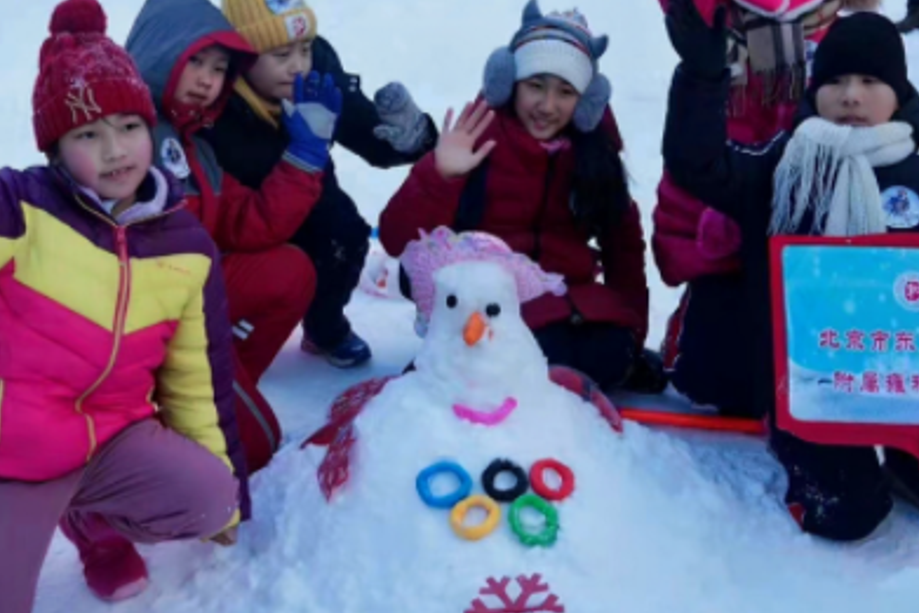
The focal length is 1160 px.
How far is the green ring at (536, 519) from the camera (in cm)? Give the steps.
Edge pixels: (533, 494), (533, 546)
Physical span: about 9.9 cm
Apparent span = 546 - 494 = 52 px
Depth = focal length * physical span / apparent span = 1160 * 9.9 / 52 = 220.8 cm
